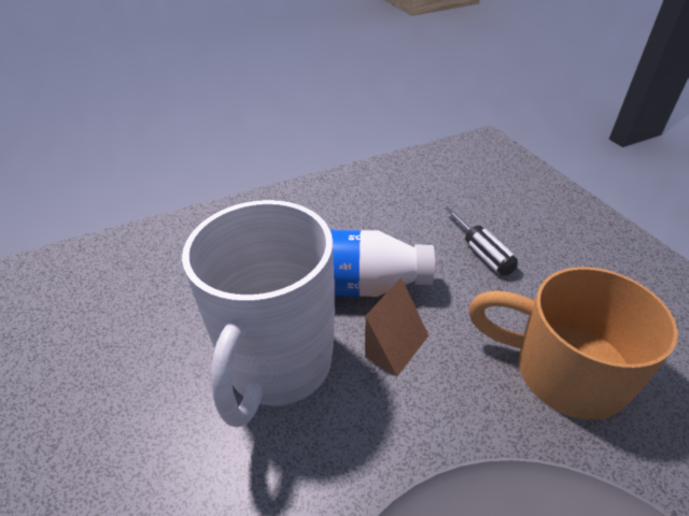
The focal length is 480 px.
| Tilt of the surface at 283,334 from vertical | 1° |
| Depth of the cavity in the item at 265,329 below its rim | 4 in |
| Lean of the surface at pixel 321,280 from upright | 0° |
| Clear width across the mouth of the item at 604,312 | 3 in |
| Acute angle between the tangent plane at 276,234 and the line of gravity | 0° |
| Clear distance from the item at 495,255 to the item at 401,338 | 3 in |
